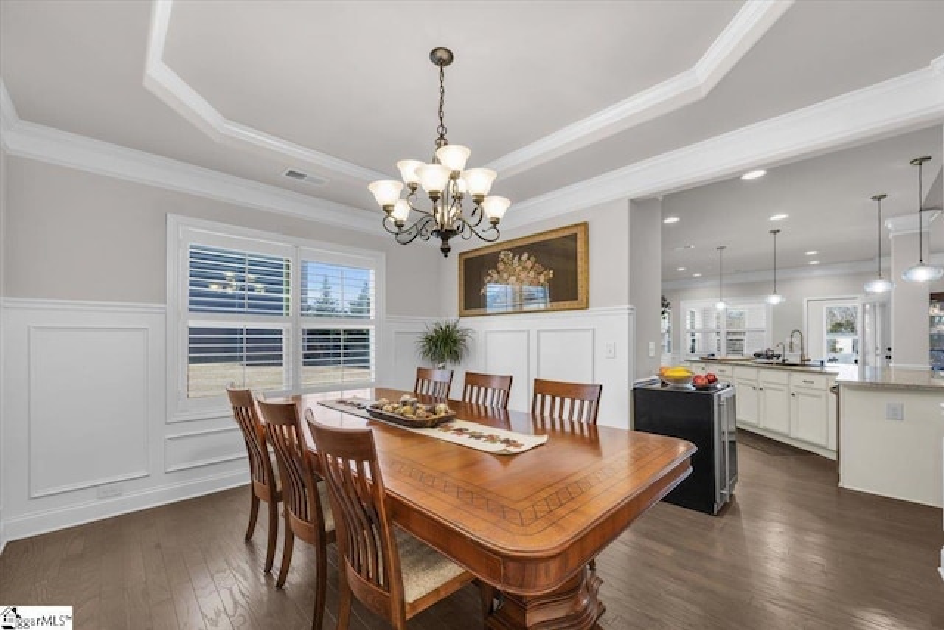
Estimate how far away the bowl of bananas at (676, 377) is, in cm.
322.0
